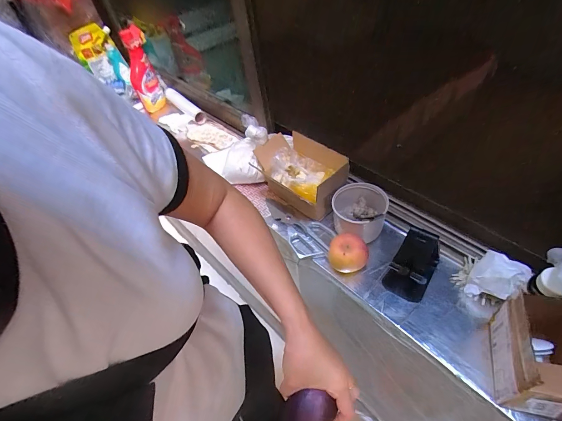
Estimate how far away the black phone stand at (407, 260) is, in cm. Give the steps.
Endpoints: (430, 233), (398, 296)
True size ~ 12.3 cm
Size in pixels = sqrt((430 - 398)**2 + (296 - 233)**2) = 71 px
Focal length ~ 290 px
Depth = focal length * true size / size in pixels = 290 * 12.3 / 71 = 50.2 cm
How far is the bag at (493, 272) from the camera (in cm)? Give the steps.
Endpoints: (472, 266), (524, 291)
True size ~ 9.7 cm
Size in pixels = sqrt((524 - 472)**2 + (291 - 266)**2) = 58 px
Depth = focal length * true size / size in pixels = 290 * 9.7 / 58 = 48.5 cm
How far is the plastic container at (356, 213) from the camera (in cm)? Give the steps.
Endpoints: (365, 182), (365, 243)
True size ~ 12.7 cm
Size in pixels = 243 - 182 = 61 px
Depth = focal length * true size / size in pixels = 290 * 12.7 / 61 = 60.4 cm
